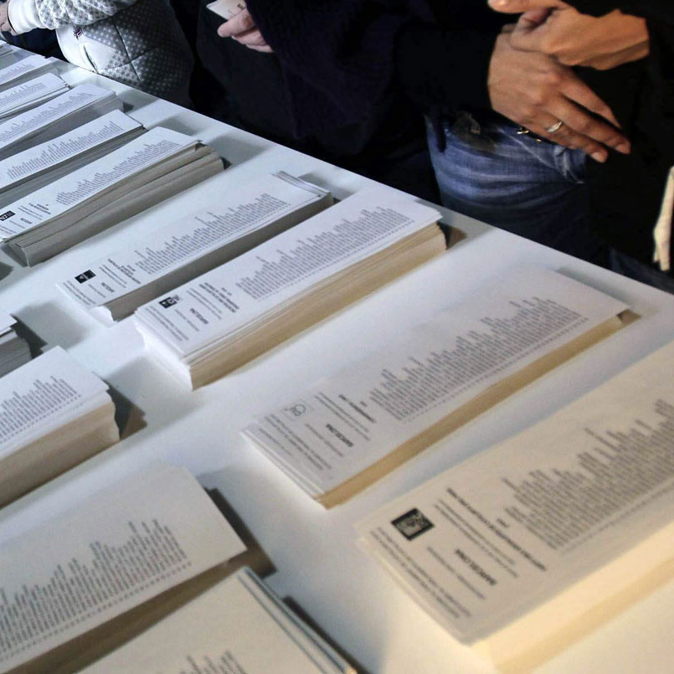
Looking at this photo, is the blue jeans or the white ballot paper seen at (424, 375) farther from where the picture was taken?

the blue jeans

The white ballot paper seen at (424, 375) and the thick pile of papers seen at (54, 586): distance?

284 mm

